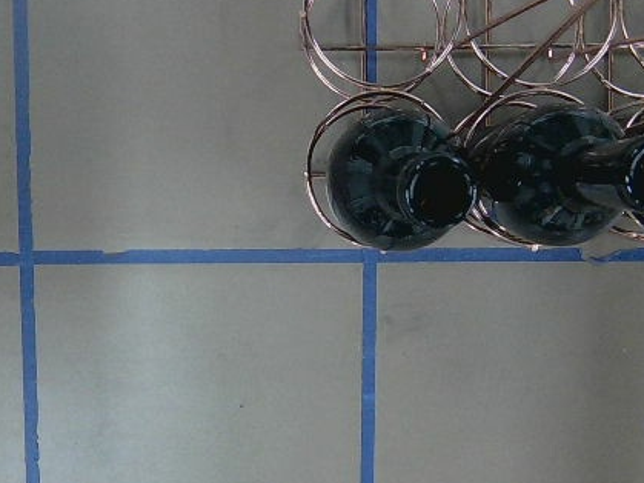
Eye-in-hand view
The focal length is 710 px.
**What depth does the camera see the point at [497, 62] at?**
50.5 cm.

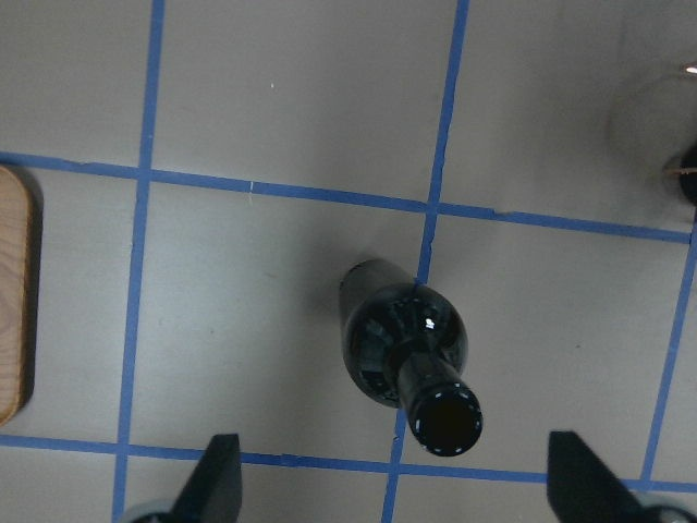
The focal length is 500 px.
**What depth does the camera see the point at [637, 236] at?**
45.0 cm.

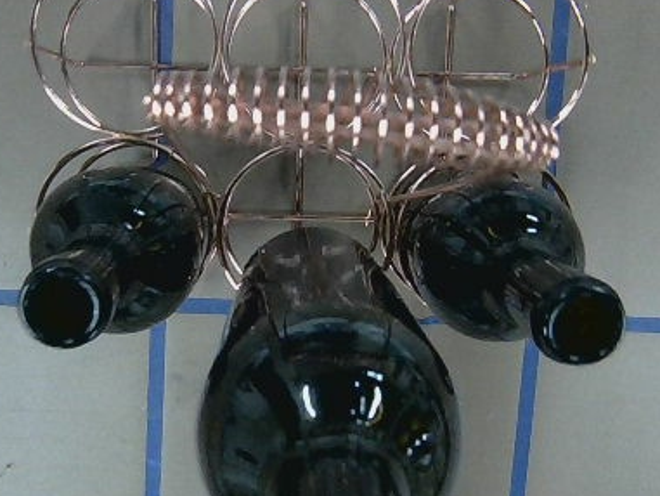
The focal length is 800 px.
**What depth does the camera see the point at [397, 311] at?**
24.3 cm.

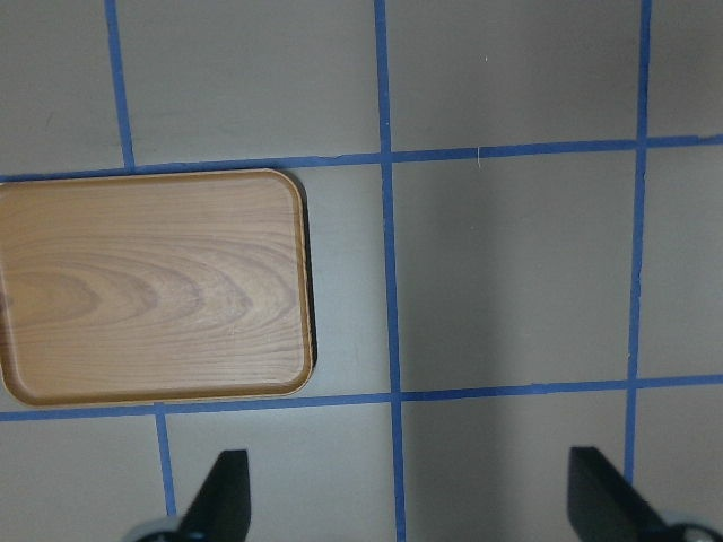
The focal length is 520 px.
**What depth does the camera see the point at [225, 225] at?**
50.4 cm.

